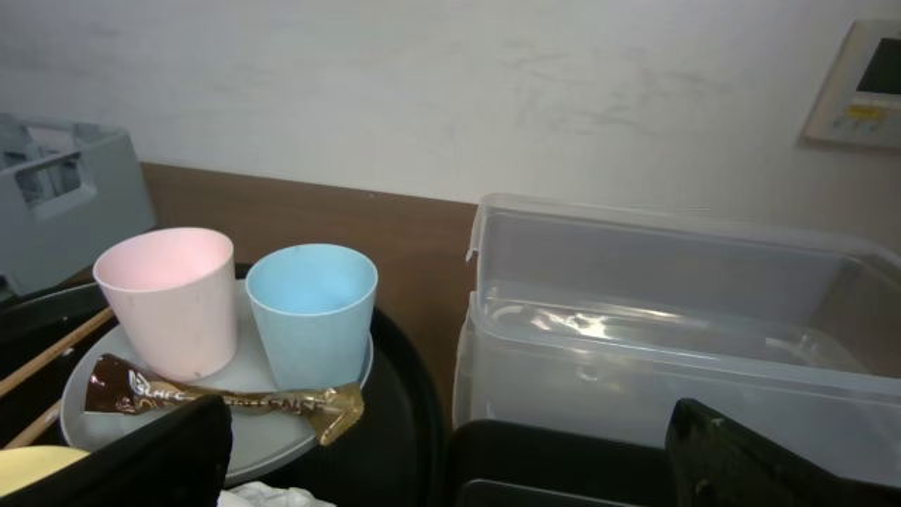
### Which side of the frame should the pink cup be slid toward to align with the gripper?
Right

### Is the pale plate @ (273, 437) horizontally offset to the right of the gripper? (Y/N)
N

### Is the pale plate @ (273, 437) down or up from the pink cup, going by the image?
Down

